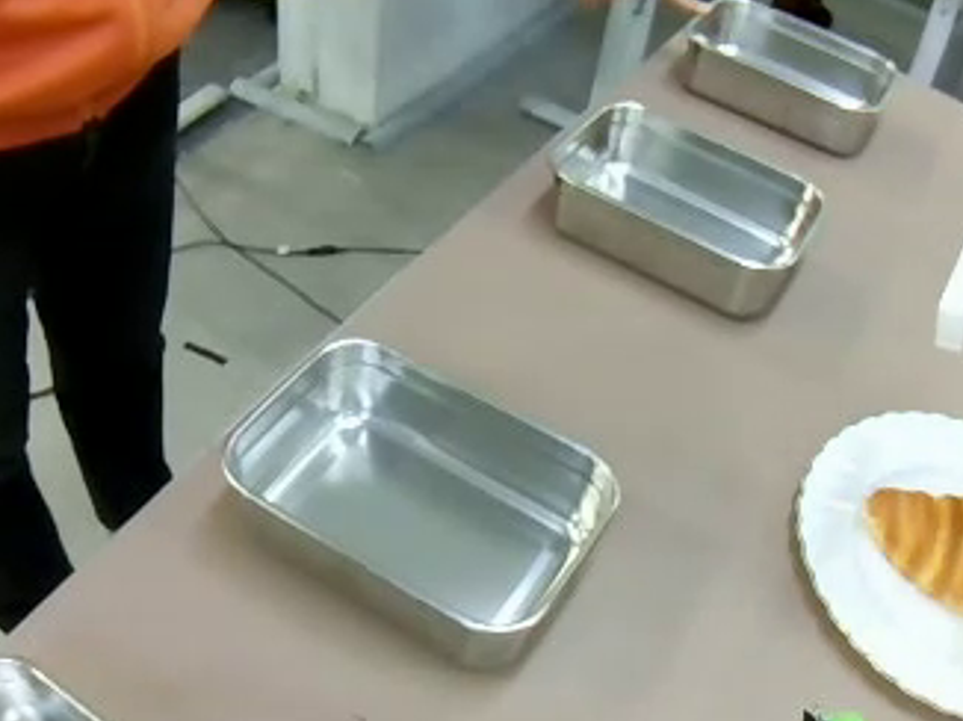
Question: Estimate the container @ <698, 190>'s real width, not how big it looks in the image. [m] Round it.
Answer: 0.20 metres

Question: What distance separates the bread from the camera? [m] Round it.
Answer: 0.56 metres

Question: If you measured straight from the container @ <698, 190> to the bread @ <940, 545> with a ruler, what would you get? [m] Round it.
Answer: 0.35 metres

